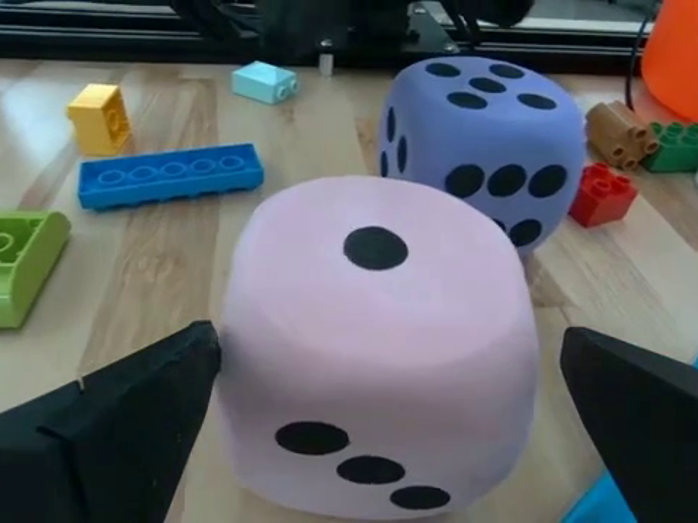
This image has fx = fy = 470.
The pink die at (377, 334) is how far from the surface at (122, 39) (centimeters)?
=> 40.1
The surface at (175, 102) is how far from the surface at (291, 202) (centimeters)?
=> 26.6
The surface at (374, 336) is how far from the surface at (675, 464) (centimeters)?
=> 5.7
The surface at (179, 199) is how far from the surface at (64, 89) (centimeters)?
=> 17.8
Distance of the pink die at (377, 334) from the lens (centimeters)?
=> 10.3
